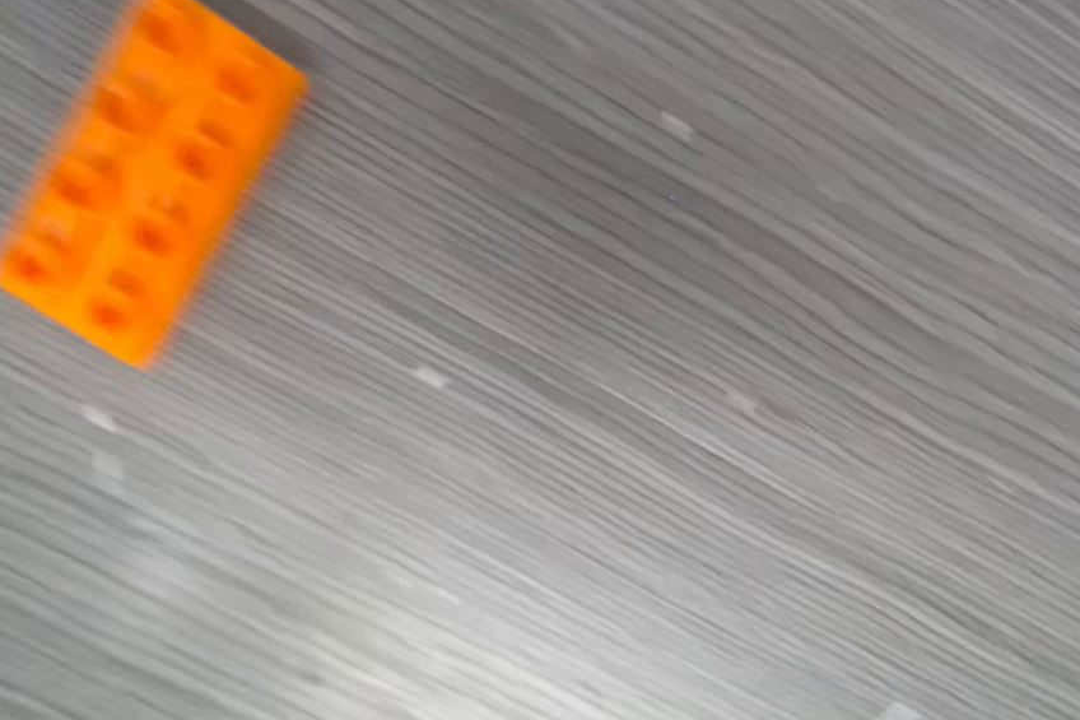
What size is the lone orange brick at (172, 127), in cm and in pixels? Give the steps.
Actual size ≈ 6.3 cm
Opposite edges: (59, 322), (233, 23)
Apparent size = √((233 − 59)² + (322 − 23)²) = 346 px
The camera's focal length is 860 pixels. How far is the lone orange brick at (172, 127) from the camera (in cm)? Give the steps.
Depth = focal length × actual size ÷ apparent size = 860 × 6.3 ÷ 346 = 15.7 cm
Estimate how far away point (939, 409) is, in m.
0.193
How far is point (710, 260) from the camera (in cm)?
18.5
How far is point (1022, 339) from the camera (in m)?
0.194
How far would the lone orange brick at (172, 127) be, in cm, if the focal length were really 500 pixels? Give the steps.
Depth = focal length × actual size ÷ apparent size = 500 × 6.3 ÷ 346 = 9.1 cm
